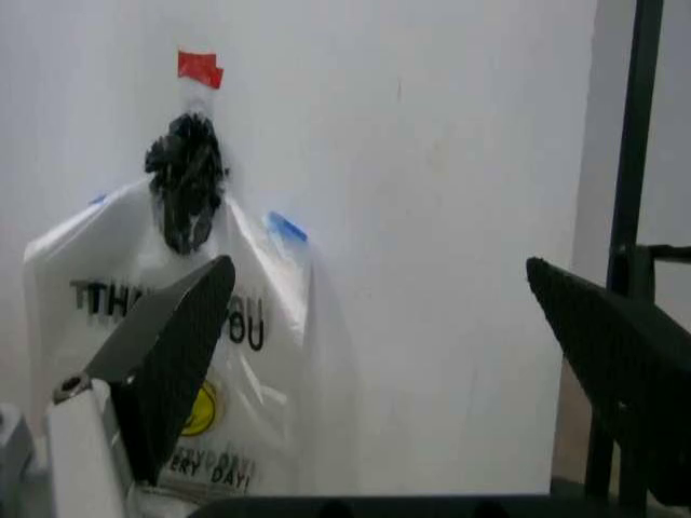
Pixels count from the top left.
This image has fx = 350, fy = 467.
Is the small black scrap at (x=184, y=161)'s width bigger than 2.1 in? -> Yes
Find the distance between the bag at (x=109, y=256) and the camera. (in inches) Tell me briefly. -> 16.8 in.
